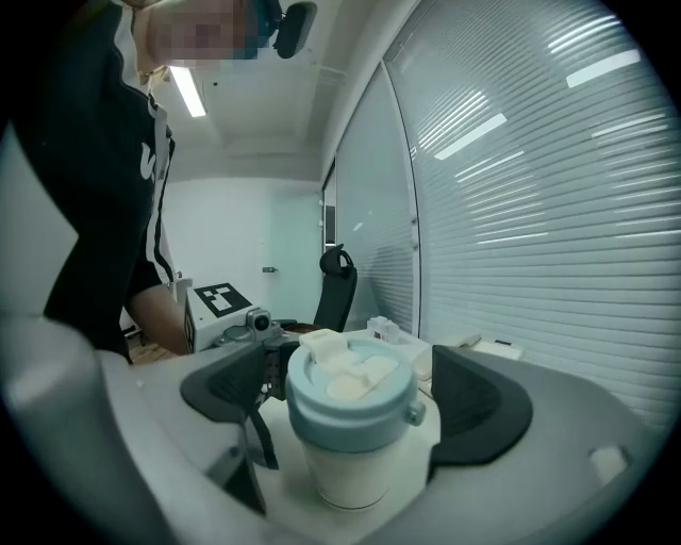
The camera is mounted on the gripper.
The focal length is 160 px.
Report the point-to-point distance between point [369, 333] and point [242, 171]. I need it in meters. 2.95 m
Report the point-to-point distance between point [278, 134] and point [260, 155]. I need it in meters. 0.55 m
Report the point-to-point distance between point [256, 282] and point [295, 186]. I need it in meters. 1.59 m
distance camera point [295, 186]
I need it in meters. 2.33 m
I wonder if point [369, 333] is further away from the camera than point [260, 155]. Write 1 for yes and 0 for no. 0
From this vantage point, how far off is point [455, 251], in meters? 0.40 m
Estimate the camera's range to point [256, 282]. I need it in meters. 2.15 m
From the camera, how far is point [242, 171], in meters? 2.10 m
